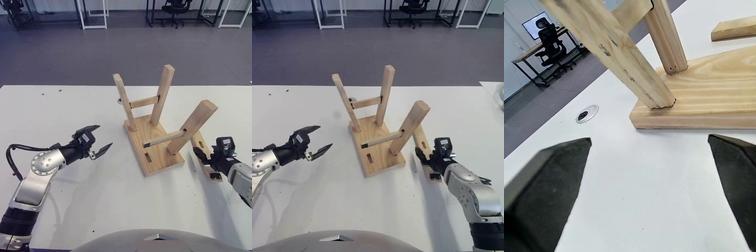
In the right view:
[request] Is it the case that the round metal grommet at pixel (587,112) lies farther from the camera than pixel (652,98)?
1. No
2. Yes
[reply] 2
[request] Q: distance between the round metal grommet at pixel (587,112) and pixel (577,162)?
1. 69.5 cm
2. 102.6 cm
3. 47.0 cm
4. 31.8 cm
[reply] 4
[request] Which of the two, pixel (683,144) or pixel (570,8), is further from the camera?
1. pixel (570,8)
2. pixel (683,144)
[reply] 2
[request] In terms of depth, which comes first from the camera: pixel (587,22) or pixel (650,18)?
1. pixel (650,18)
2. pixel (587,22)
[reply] 2
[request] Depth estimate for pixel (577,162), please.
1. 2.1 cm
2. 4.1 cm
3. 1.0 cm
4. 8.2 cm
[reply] 4
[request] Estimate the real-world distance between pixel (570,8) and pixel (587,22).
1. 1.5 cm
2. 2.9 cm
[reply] 1
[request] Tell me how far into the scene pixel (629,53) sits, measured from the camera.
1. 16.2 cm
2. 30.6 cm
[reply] 1
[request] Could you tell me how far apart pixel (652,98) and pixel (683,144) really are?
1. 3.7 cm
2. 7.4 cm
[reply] 2
